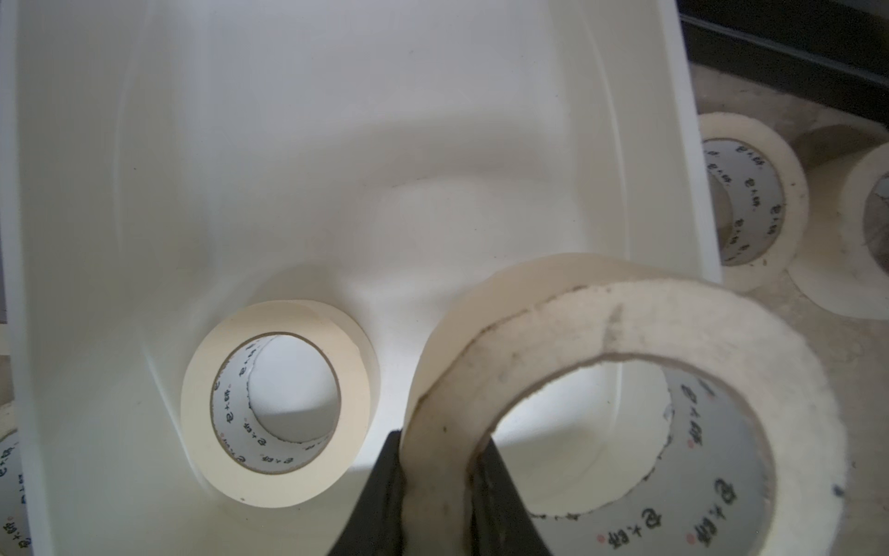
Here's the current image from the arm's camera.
**Give me the width of the art tape roll near 270,471, please. (in centimetres) Reply in plain English.**
My estimate is 11.6cm.

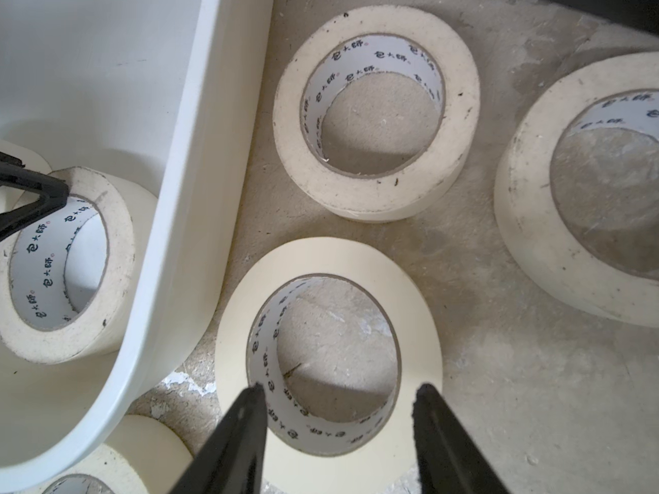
**Give me the width of the roll near 379,38, please. (in centimetres) Reply in plain English.**
My estimate is 11.3cm.

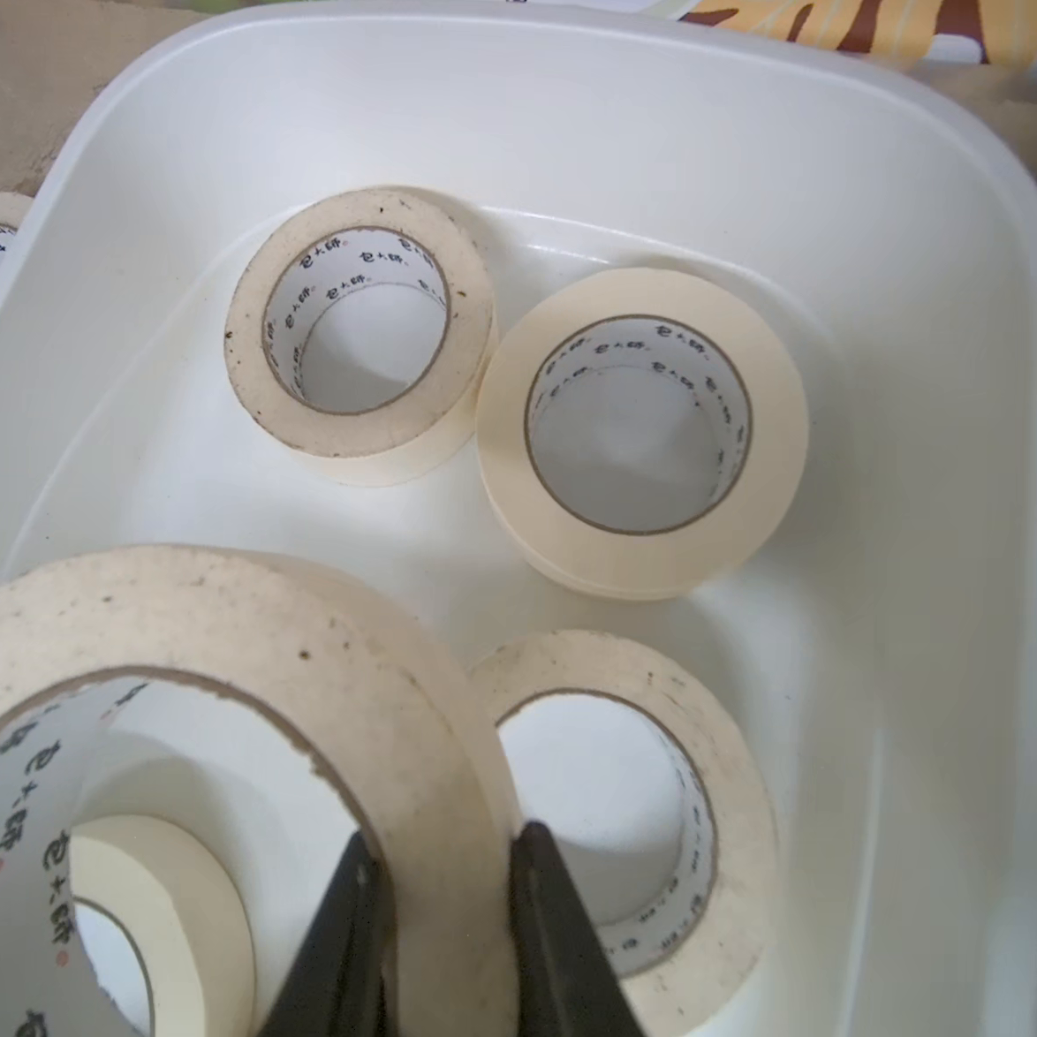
**Give me the width of the tape roll near 640,399, please. (in centimetres) Reply in plain English.**
My estimate is 11.8cm.

